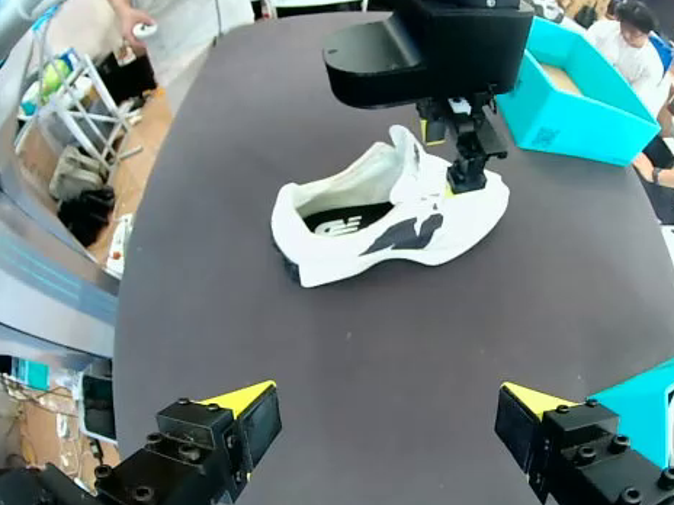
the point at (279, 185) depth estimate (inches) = 16.7
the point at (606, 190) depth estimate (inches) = 15.4
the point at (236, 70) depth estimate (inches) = 23.0
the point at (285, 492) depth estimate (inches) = 10.2
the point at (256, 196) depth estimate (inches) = 16.6
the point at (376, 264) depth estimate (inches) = 14.3
